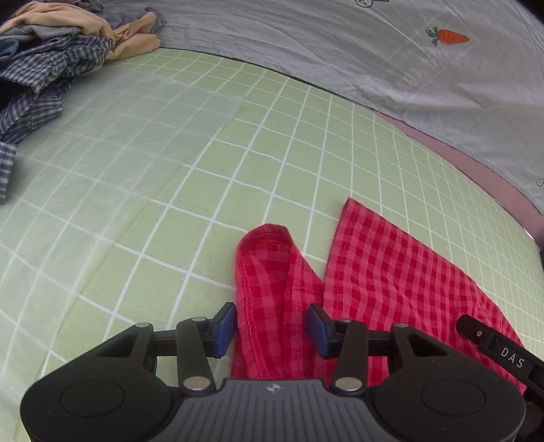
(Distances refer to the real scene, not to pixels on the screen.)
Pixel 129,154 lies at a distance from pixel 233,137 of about 106 millimetres.
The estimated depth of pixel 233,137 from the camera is 256 millimetres.
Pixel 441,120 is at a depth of 367 millimetres.
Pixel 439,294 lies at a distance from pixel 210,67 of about 433 millimetres.
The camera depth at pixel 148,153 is 216 millimetres.
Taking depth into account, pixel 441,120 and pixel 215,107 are 385 millimetres apart.
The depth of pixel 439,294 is 210 millimetres.
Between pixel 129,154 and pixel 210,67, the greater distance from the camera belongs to pixel 210,67.
